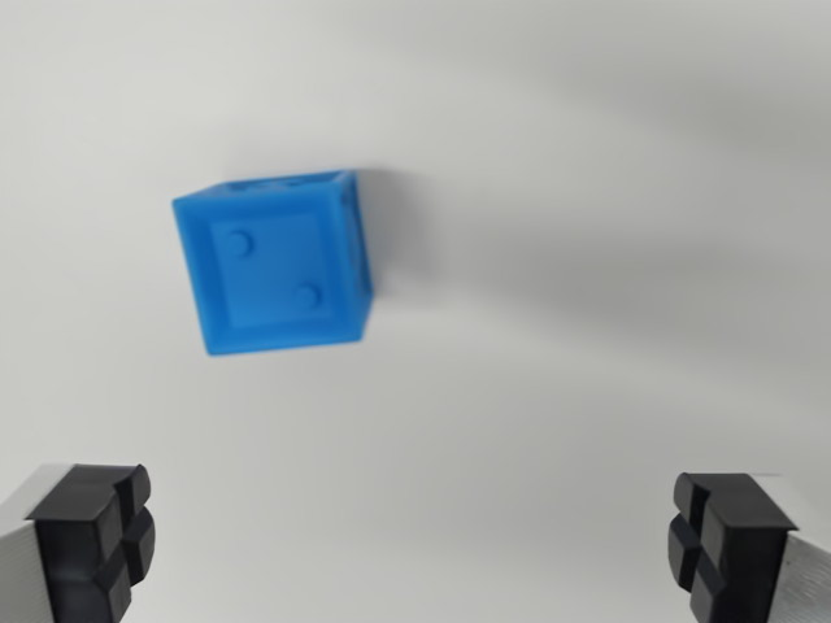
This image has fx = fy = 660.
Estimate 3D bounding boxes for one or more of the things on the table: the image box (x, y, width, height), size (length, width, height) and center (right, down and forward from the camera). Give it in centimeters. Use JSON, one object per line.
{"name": "blue cube", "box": [174, 171, 199, 183], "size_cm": [5.5, 5.4, 5.2], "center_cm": [-4.6, -2.1, 23.9]}

